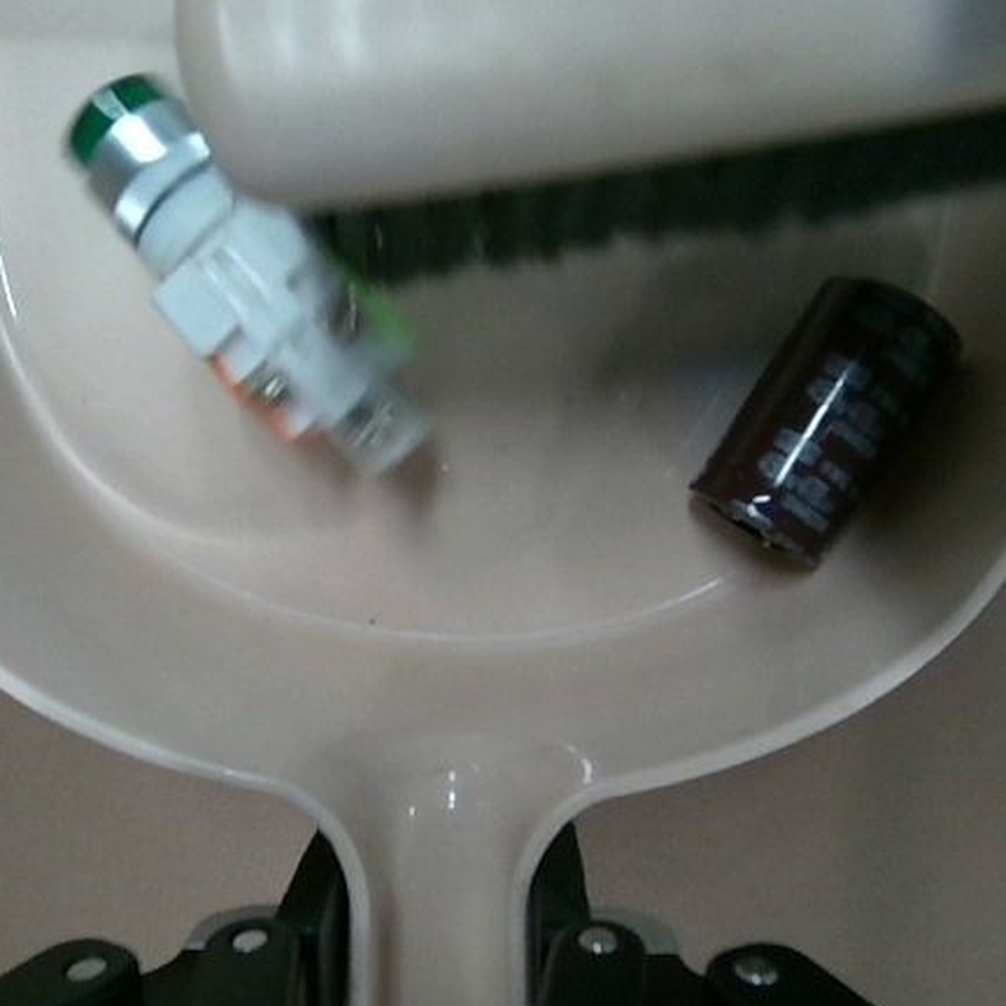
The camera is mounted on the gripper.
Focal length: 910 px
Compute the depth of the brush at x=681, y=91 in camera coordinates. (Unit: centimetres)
12.8 centimetres
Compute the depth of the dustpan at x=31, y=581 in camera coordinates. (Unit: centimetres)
16.3 centimetres
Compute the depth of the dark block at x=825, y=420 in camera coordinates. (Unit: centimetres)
17.6 centimetres
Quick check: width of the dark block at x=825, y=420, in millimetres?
30 millimetres
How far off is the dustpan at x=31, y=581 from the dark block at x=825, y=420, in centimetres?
15.3 centimetres
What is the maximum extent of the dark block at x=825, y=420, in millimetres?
55 millimetres
